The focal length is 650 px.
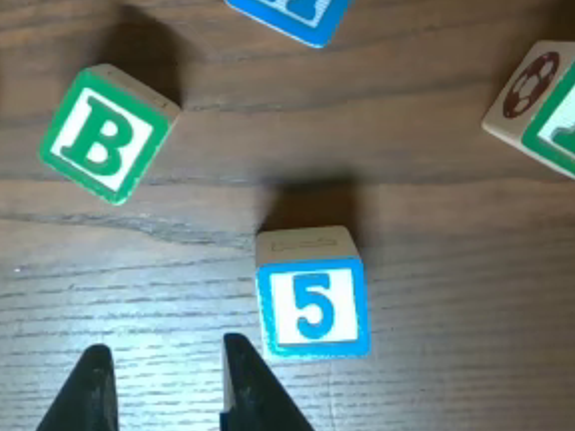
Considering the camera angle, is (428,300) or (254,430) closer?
(254,430)

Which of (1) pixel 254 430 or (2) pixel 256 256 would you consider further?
(2) pixel 256 256

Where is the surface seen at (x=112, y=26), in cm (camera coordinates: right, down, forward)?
(-5.5, -6.0, 19.7)

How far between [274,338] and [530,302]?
0.087 meters

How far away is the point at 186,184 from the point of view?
213 millimetres

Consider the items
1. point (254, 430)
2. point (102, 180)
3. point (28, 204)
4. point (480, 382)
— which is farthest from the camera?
point (480, 382)

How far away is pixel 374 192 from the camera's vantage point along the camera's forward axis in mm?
217

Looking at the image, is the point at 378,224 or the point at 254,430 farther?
the point at 378,224

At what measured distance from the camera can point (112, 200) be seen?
7.17 inches

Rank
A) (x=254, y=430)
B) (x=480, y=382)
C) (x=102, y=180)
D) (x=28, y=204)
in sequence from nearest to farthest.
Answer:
(x=254, y=430)
(x=102, y=180)
(x=28, y=204)
(x=480, y=382)

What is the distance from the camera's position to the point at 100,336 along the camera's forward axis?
8.92 inches

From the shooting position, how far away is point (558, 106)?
0.597ft

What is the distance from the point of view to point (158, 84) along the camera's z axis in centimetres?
20.3

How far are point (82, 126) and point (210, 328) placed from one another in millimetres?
88

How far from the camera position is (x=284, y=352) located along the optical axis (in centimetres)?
19.7

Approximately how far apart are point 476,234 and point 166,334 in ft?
0.350

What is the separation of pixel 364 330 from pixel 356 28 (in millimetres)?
90

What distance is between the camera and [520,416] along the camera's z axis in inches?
9.48

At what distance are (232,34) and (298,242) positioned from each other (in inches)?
2.67

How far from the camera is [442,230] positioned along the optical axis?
222 mm

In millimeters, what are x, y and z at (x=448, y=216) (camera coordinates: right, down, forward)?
(49, 0, 220)

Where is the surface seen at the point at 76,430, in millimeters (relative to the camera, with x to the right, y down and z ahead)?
(-22, 23, 68)
